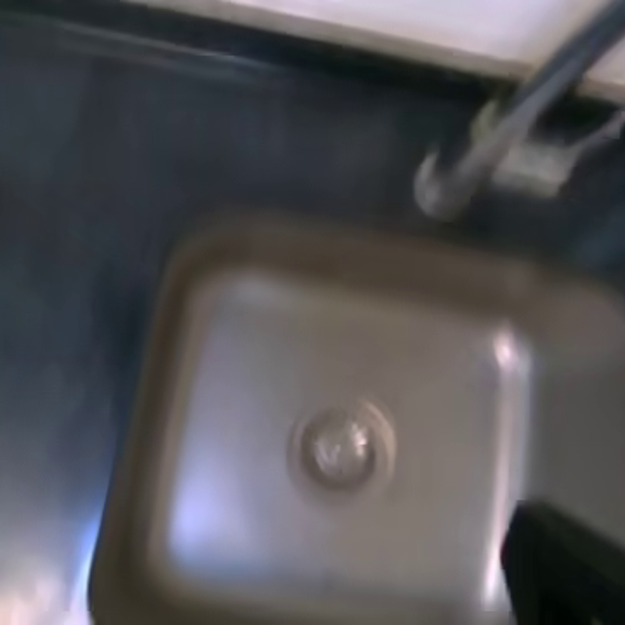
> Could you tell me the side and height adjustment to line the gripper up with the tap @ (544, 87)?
17.8 cm to the right / 3.9 cm up
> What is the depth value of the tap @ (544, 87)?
about 32.9 cm
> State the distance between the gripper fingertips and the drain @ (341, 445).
about 36.4 cm
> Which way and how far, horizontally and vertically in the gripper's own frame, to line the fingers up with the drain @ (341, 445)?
8.2 cm to the right / 22.2 cm down
